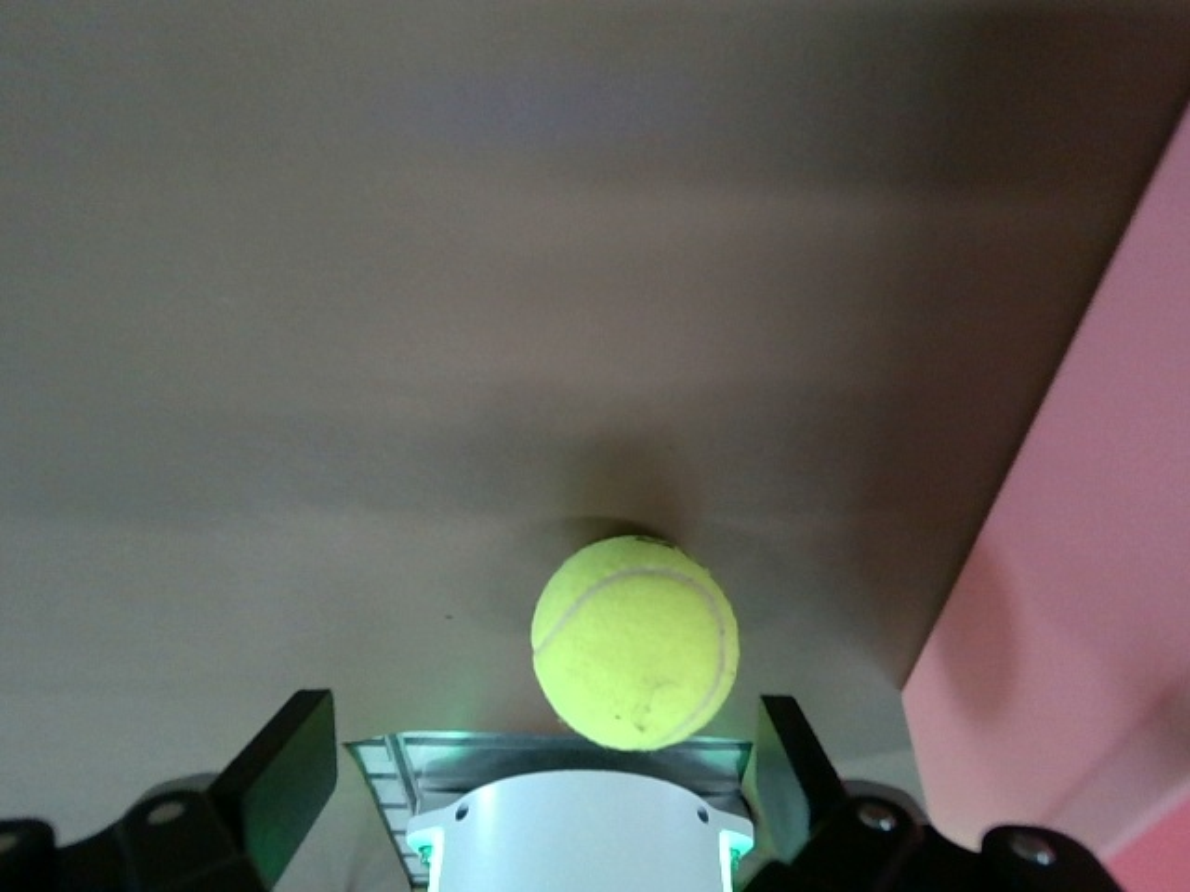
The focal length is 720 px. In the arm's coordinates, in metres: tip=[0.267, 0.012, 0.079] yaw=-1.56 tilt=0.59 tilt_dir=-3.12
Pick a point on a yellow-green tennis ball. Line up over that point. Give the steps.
Yellow-green tennis ball: pixel (634, 623)
Spot straight below the gripper: (560, 455)
Gap right in the picture ≈ 0.023 m
Gap up in the picture ≈ -0.034 m
Picture right, in the arm's axes = (cos(yaw), sin(yaw)) = (cos(-1.56), sin(-1.56)) = (0.011, -1.000)
Picture up, in the arm's axes = (-sin(yaw), cos(yaw)) = (1.000, 0.011)
Move = gap right × picture right + gap up × picture up = 0.023 × (0.011, -1.000) + (-0.034) × (1.000, 0.011) = (-0.034, -0.023) m
Goal = tip + move = (0.267, 0.012) + (-0.034, -0.023) = (0.233, -0.011) m
Distance to move = √((-0.034)² + (-0.023)²) = 0.041 m
Lined up before moving (within 0.02 m)? 0.041 ≥ 0.02, so no
